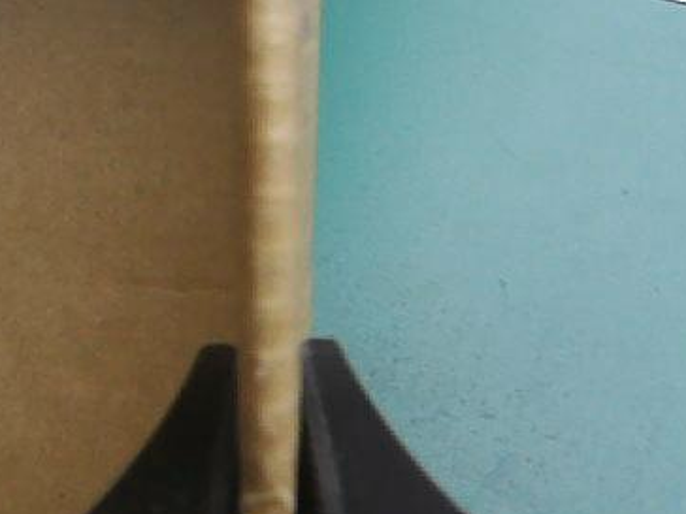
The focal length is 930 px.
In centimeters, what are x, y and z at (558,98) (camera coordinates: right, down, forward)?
(12.6, -9.3, 55.5)

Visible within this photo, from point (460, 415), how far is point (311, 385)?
381 millimetres

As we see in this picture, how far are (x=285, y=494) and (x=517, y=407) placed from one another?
1.291 feet

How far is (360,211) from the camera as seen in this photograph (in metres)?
0.524

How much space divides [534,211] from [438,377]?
0.361ft

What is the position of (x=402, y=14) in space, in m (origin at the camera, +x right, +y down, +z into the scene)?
(0.038, -0.153, 0.582)

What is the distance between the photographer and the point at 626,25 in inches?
22.73

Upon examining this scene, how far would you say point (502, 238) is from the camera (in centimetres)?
51.7

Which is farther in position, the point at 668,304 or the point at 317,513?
the point at 668,304

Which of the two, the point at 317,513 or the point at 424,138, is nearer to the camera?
the point at 317,513

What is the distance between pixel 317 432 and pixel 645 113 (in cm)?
49.6

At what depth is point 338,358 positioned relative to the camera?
0.380 feet

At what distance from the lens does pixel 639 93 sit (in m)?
0.556

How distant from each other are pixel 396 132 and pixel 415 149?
1.6cm

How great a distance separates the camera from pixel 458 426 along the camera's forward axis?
1.556ft

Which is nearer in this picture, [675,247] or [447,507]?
[447,507]

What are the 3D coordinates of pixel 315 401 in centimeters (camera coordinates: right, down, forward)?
(-0.3, 1.6, 10.3)

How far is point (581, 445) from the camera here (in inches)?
18.53

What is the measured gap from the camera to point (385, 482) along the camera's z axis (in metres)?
0.089

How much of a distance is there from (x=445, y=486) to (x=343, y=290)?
0.360ft

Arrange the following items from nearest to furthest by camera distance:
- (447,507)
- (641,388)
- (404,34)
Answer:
(447,507) < (641,388) < (404,34)

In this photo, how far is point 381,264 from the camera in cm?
51.1

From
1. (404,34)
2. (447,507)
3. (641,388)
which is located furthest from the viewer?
(404,34)
